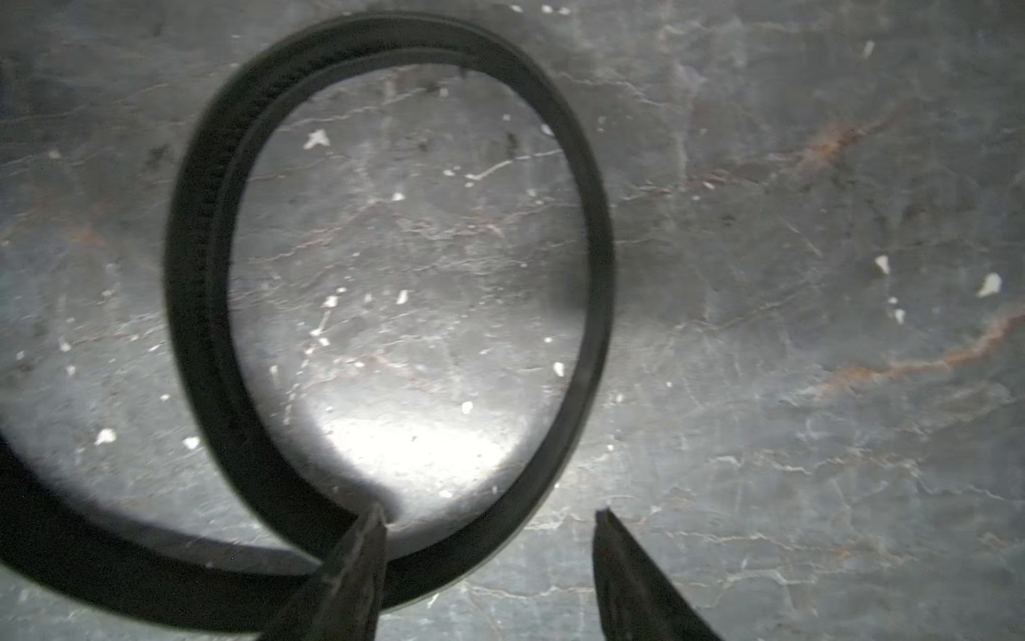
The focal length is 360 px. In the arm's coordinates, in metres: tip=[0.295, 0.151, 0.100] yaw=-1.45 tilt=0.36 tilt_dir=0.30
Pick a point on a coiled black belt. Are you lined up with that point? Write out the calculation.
Coiled black belt: pixel (91, 548)
Where the gripper would land: (510, 405)
Gap right in the image ~ -0.238 m
Gap up in the image ~ -0.084 m
Image right, in the arm's axes = (cos(yaw), sin(yaw)) = (cos(-1.45), sin(-1.45)) = (0.121, -0.993)
Image up, in the arm's axes = (-sin(yaw), cos(yaw)) = (0.993, 0.121)
Move = gap right * image right + gap up * image up = -0.238 * (0.121, -0.993) + (-0.084) * (0.993, 0.121) = (-0.112, 0.226) m
New position = tip + move = (0.295, 0.151) + (-0.112, 0.226) = (0.183, 0.377) m
Distance to move = sqrt((-0.112)**2 + 0.226**2) = 0.252 m
Lined up (within 0.02 m)? 0.252 >= 0.02, so no
